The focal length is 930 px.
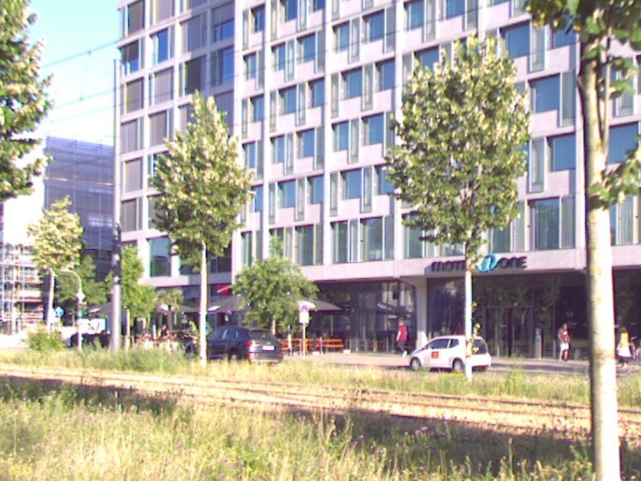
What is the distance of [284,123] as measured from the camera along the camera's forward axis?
58.2m

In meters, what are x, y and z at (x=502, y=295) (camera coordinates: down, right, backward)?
(3.31, 11.47, -57.68)

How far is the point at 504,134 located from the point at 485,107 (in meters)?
1.70

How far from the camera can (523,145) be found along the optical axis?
1968 centimetres

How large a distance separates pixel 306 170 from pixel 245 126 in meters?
7.11

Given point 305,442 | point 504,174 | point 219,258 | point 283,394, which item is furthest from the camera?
point 219,258

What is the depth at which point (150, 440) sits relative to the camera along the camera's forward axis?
912 cm

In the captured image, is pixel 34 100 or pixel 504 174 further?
pixel 504 174

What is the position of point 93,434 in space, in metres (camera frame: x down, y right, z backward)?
(1.99, -2.36, -9.88)

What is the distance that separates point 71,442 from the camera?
9.48 metres

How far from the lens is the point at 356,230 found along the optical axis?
5252 centimetres

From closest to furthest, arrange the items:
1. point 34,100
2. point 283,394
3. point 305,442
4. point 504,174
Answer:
point 305,442
point 34,100
point 283,394
point 504,174

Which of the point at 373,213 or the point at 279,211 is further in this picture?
the point at 279,211

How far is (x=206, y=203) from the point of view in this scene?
1044 inches

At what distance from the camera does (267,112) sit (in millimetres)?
59328

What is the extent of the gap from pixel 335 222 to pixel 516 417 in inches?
1622

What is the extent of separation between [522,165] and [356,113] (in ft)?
113

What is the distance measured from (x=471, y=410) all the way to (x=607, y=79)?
9749 millimetres

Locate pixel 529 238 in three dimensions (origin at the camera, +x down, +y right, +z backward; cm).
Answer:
(-12, 998, -4389)

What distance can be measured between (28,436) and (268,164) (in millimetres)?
50036

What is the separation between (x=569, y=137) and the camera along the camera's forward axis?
140 feet

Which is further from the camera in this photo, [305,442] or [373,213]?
[373,213]

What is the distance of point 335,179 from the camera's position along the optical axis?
2138 inches
